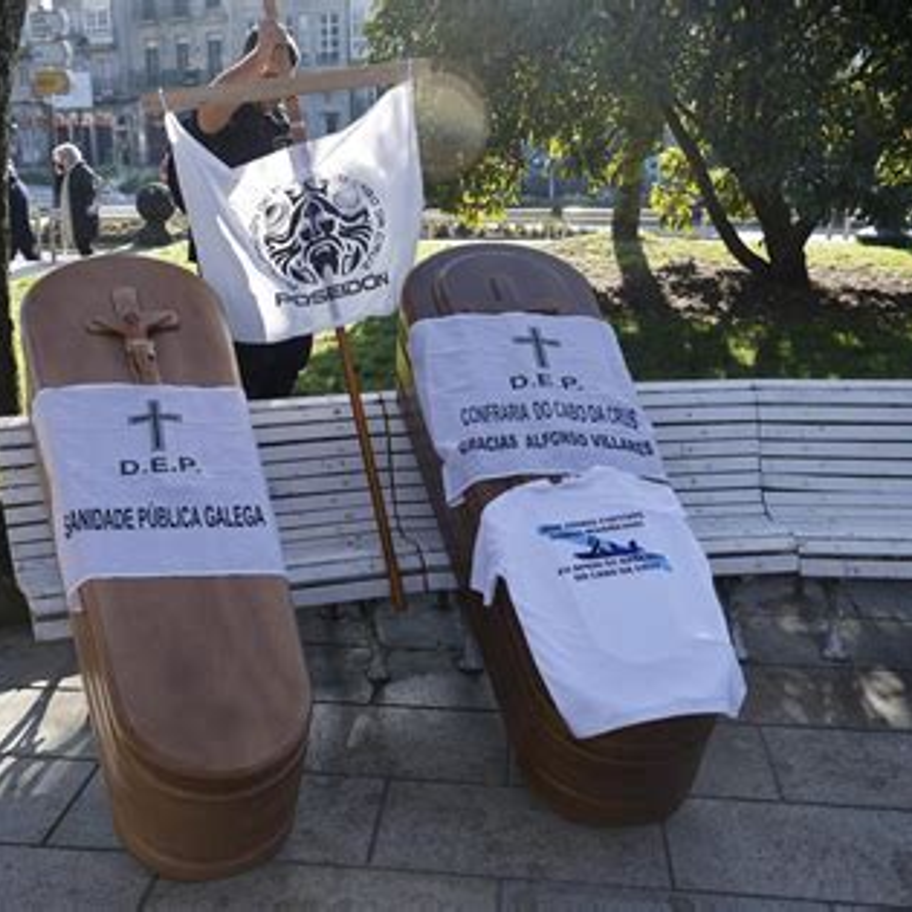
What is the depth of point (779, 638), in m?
4.750
